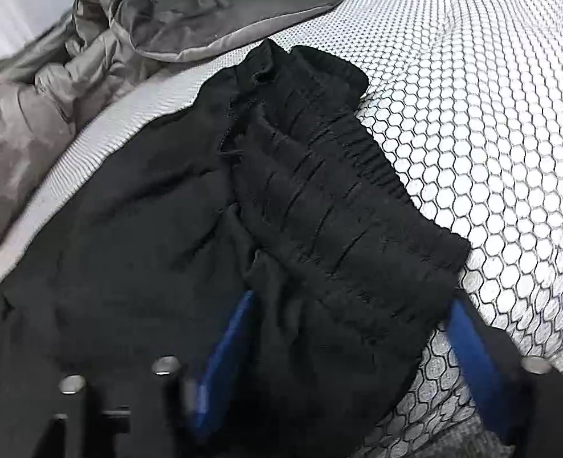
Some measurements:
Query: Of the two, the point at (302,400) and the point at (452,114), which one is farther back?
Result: point at (452,114)
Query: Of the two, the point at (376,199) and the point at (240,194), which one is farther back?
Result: point at (240,194)
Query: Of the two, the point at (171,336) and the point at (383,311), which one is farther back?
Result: point at (171,336)
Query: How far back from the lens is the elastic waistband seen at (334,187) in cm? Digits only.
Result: 14.2
